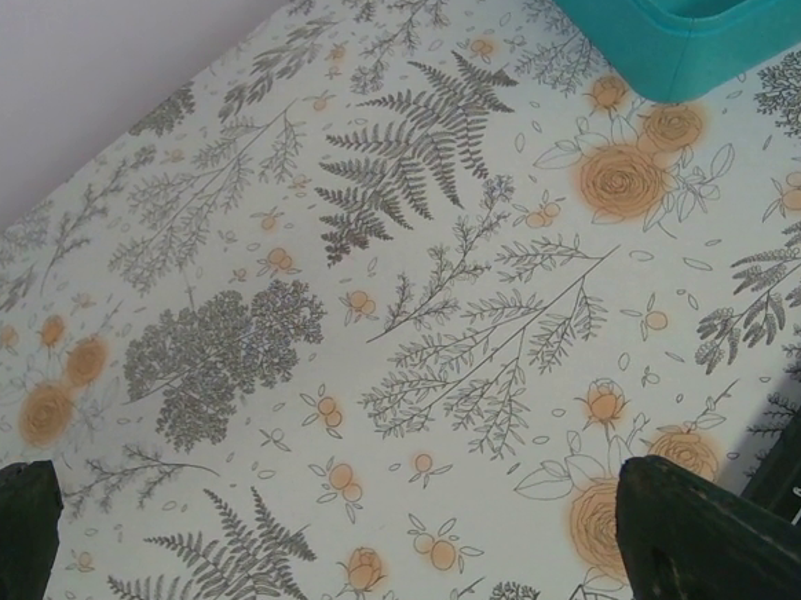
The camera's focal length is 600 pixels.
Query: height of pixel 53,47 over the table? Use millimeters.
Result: around 75 mm
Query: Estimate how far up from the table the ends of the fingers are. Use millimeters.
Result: around 211 mm
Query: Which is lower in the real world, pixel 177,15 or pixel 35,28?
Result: pixel 177,15
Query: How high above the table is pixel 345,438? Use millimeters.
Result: around 0 mm
